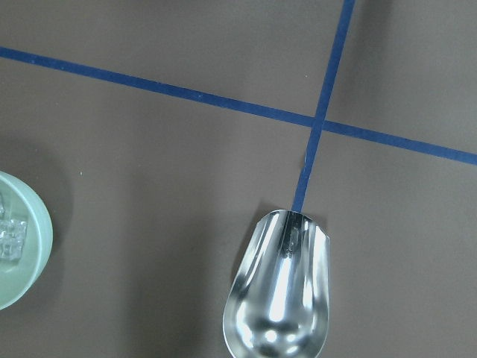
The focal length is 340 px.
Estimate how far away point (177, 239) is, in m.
0.352
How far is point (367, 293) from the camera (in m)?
0.349
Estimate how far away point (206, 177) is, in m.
0.345
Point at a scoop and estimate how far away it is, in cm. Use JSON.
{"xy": [277, 306], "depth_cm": 32.4}
